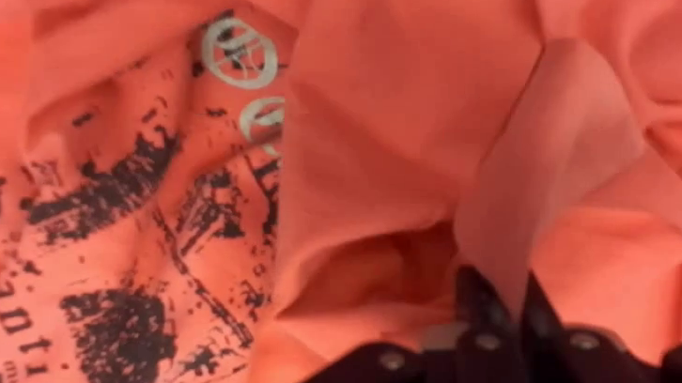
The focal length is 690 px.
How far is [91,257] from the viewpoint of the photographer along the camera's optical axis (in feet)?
0.710

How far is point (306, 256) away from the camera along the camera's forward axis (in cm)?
17.6

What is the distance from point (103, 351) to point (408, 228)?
0.113 m

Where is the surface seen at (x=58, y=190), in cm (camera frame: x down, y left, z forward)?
(0.0, 8.5, 21.0)

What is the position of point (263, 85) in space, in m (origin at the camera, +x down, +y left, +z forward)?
(-0.034, 0.025, 0.224)

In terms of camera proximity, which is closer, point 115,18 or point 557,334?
point 557,334

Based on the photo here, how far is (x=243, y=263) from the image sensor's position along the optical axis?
0.758 ft

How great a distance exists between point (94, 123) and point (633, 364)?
16.6 cm

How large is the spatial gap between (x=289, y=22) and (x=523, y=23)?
6.8 cm

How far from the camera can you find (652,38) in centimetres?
20.8

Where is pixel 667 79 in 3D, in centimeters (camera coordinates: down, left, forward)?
(-3.4, -9.9, 20.9)

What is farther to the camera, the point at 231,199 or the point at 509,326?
the point at 231,199

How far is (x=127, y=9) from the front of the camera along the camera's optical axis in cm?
20.7

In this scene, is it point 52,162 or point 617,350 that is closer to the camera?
point 617,350

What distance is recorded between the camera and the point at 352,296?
0.187 m

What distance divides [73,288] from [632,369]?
0.168 m

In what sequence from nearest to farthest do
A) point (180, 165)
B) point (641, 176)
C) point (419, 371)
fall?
1. point (419, 371)
2. point (641, 176)
3. point (180, 165)

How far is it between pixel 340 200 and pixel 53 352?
11.3 centimetres

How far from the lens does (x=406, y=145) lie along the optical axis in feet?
0.627

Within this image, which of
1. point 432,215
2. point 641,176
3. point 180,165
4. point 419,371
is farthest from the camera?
point 180,165

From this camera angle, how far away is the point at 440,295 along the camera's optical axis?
187mm

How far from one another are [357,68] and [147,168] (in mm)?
76

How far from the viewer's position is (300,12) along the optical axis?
20.3 cm
